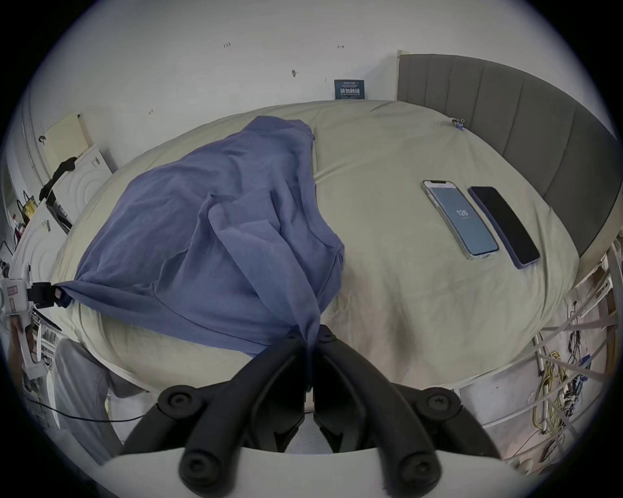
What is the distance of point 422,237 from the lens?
0.188 m

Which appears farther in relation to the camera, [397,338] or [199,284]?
[199,284]

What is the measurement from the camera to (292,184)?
9.82 inches

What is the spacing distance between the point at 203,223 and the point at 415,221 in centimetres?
25.9

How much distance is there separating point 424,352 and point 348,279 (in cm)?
9.7

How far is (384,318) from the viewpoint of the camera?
0.142 m

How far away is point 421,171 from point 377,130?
177 mm

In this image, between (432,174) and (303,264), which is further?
(432,174)

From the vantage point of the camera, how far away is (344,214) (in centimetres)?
21.6

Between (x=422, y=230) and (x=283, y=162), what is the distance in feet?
0.774

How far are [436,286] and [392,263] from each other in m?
0.052

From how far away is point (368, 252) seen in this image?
0.597ft

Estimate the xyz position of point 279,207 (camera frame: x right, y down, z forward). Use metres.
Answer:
(-0.040, -0.051, 0.219)

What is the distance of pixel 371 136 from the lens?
0.340 meters

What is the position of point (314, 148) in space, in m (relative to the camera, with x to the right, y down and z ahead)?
(0.006, -0.195, 0.324)

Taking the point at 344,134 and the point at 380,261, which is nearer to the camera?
the point at 380,261

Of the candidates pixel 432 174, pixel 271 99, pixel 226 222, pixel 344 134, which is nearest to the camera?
pixel 226 222

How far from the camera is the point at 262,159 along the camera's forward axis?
0.307 m

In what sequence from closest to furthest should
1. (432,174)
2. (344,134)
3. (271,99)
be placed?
(432,174), (344,134), (271,99)

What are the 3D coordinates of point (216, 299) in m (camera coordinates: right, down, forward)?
(-0.093, 0.049, 0.159)

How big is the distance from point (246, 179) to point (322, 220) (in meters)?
0.157

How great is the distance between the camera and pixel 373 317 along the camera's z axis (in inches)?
5.64

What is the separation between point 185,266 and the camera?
0.584 feet
